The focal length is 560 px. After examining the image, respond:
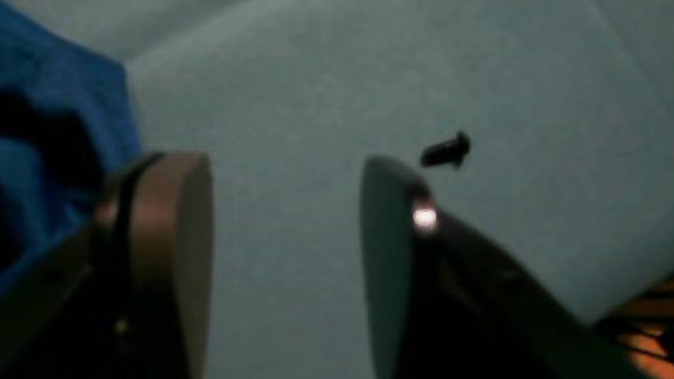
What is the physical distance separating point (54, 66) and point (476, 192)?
150 millimetres

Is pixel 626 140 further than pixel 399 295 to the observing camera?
Yes

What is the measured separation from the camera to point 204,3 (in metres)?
0.205

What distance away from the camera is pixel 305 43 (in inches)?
8.23

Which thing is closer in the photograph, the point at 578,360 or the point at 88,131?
the point at 578,360

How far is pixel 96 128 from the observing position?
6.45 inches

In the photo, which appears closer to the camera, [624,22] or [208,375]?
[208,375]

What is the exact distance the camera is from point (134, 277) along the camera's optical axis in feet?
0.266

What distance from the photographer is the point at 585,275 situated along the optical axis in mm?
212

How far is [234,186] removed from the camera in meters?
0.191

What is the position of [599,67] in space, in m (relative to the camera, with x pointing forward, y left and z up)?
(0.233, -0.102, 0.047)

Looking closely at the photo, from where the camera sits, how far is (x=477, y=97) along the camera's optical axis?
0.219 m

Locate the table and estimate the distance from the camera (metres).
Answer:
(442, 13), 0.223 metres

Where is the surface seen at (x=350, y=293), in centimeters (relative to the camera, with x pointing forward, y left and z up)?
(19.2, -0.4, -3.6)

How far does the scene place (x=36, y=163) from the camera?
0.169 meters

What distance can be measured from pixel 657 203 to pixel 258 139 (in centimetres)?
15.4

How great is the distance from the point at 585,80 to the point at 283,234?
0.134 metres

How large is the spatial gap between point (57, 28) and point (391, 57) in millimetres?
121
